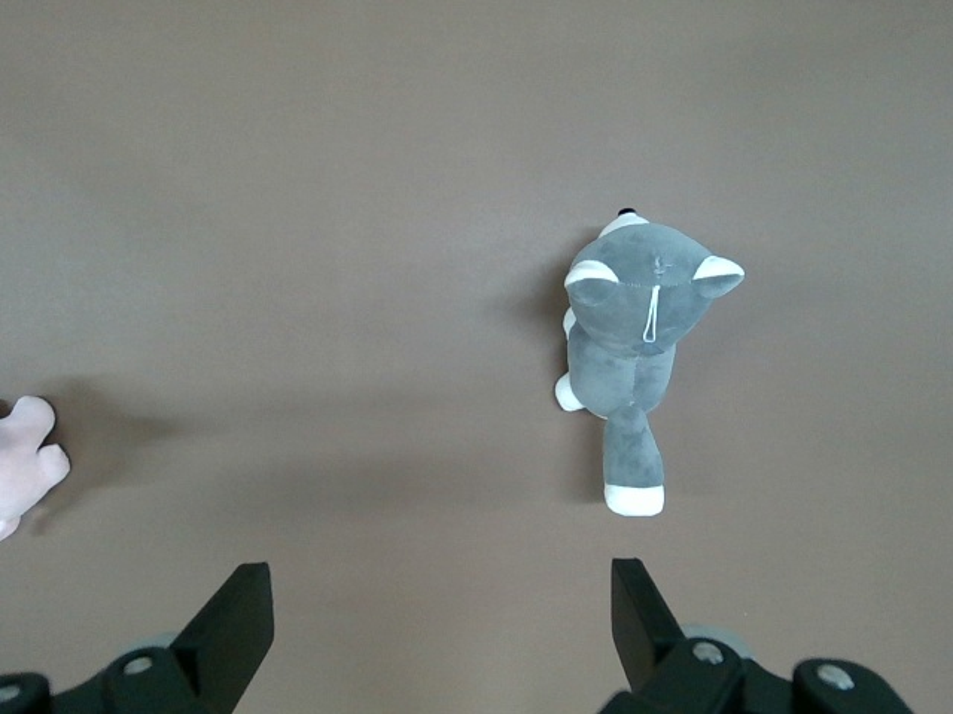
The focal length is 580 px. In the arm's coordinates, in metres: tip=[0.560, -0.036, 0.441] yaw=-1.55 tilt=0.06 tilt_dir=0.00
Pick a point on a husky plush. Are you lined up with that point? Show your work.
Husky plush: pixel (644, 283)
Spot straight below the gripper: (465, 390)
Error right in the image ≈ 0.141 m
Error up in the image ≈ 0.100 m
Image right, in the arm's axes = (cos(yaw), sin(yaw)) = (cos(-1.55), sin(-1.55)) = (0.021, -1.000)
Image up, in the arm's axes = (-sin(yaw), cos(yaw)) = (1.000, 0.021)
Move = error right · image right + error up · image up = 0.141 · (0.021, -1.000) + 0.100 · (1.000, 0.021) = (0.103, -0.139) m
Goal = tip + move = (0.560, -0.036) + (0.103, -0.139) = (0.663, -0.175) m
Length of the move = √(0.103² + (-0.139)²) = 0.173 m
Lined up (within 0.02 m)? 0.173 ≥ 0.02, so no
